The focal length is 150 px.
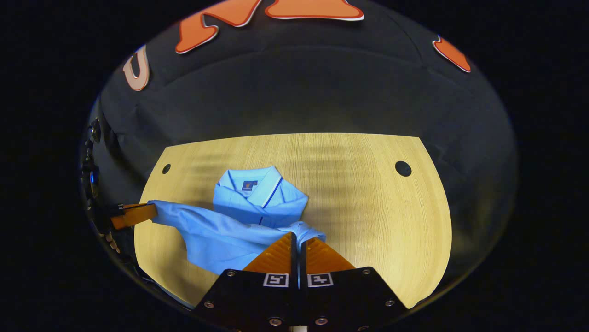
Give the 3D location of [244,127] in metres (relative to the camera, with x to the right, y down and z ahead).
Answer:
(-0.165, -0.154, 0.436)

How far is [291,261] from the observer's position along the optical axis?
0.089 metres

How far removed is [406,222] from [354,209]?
140 millimetres

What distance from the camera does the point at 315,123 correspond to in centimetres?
40.8

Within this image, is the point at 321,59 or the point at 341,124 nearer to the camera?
the point at 321,59

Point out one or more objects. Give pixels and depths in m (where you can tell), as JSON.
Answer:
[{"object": "collar", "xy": [251, 184], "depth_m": 0.365}, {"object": "shirt", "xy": [230, 230]}]

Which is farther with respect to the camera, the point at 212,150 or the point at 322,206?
the point at 212,150

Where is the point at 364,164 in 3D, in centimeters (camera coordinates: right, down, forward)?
(18.5, -1.6, 36.8)

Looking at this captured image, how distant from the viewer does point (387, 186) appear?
0.317m

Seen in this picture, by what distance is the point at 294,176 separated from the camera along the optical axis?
14.58 inches

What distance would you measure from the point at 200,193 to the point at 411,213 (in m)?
0.570

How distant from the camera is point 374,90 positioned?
250mm

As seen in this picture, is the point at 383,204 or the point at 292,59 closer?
the point at 292,59

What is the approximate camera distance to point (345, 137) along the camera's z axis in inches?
17.26

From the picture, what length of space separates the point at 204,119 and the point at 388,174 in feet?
1.859

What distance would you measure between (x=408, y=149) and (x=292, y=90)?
41.1cm

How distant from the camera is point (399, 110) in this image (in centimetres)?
29.2

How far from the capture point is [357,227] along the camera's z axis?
0.883 feet
